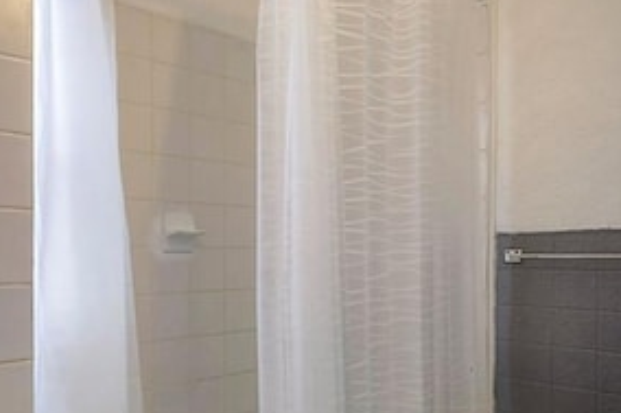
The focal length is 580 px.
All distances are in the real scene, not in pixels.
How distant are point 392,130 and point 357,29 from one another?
0.82 ft

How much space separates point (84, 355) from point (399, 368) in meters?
0.75

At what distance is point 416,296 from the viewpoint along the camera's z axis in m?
1.47

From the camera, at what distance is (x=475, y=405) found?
1.71m

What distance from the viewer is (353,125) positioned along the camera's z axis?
1.37 metres

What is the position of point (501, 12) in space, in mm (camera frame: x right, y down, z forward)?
(541, -567, 1928)

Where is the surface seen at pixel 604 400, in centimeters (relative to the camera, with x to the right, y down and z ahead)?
(75, 52, 163)

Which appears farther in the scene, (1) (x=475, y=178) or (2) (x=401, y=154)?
(1) (x=475, y=178)

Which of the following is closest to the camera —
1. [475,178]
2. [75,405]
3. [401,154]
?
[75,405]

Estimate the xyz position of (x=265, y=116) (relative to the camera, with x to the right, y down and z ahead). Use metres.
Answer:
(-0.11, -0.19, 1.25)

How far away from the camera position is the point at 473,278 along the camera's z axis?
5.63 ft

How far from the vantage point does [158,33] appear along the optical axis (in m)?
1.89

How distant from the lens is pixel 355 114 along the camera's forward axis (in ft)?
4.51

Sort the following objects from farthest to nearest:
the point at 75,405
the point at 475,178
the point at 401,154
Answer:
the point at 475,178
the point at 401,154
the point at 75,405

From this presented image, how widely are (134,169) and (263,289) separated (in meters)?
0.78

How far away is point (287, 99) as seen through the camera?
1.26m

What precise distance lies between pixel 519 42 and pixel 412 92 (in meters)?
0.55

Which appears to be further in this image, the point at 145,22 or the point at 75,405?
the point at 145,22

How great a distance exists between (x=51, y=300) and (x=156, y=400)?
705 mm

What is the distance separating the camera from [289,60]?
4.17 feet

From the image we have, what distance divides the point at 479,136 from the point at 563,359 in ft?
2.22

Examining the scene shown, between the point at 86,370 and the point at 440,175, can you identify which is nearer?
the point at 86,370

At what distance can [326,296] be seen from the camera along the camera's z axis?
1247 mm
